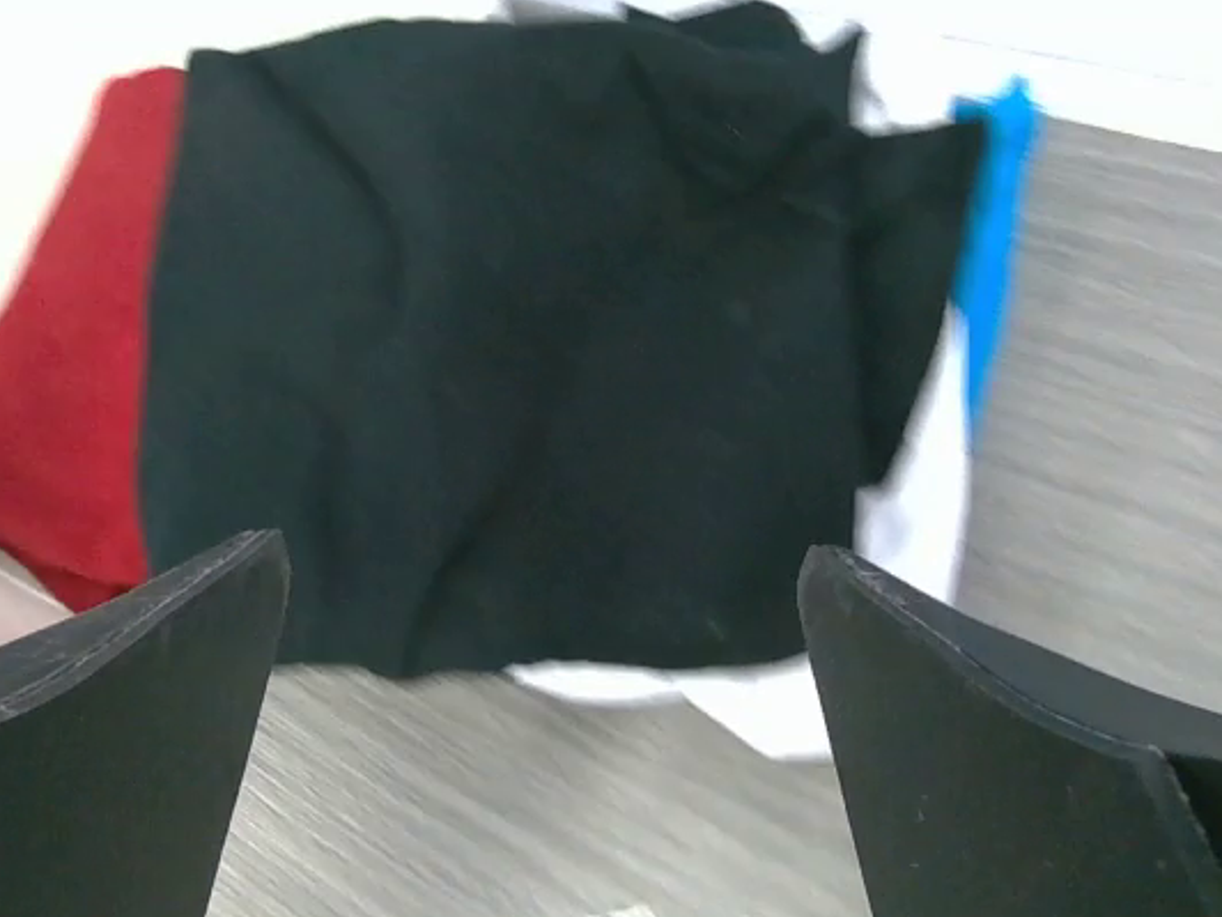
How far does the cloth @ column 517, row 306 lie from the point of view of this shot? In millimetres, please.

257 mm

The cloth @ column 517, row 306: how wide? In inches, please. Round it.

9 in

